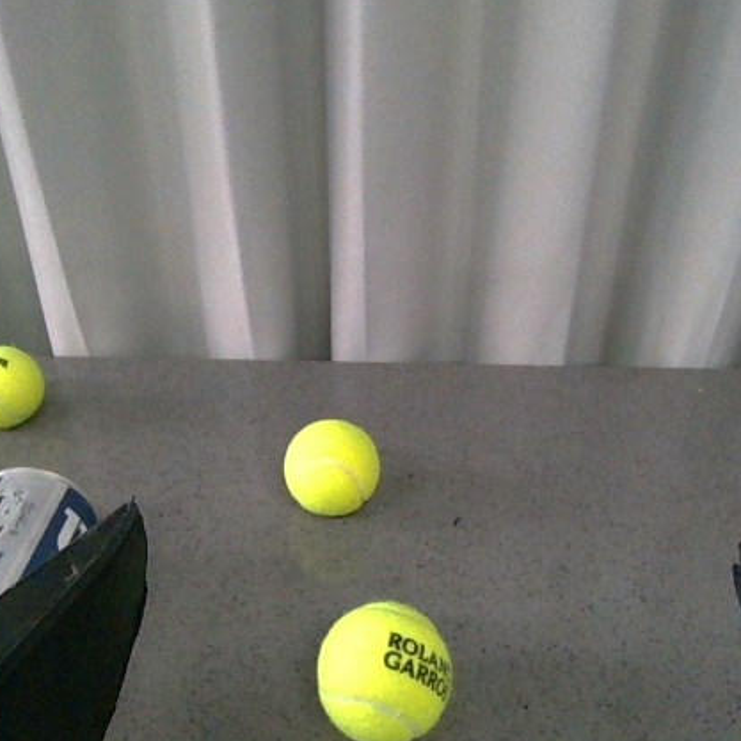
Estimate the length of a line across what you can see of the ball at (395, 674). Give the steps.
Physical size: about 6.6 cm
Edges: (318, 674), (452, 674)
Size in pixels = 452 - 318 = 134 px
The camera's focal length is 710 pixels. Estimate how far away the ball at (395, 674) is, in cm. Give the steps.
Distance from the camera = focal length * physical size / size in pixels = 710 * 6.6 / 134 = 35.0 cm
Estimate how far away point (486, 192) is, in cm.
64.7
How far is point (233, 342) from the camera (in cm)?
70.6
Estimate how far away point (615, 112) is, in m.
0.607
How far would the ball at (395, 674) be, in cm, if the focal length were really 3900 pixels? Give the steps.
Distance from the camera = focal length * physical size / size in pixels = 3900 * 6.6 / 134 = 192.1 cm
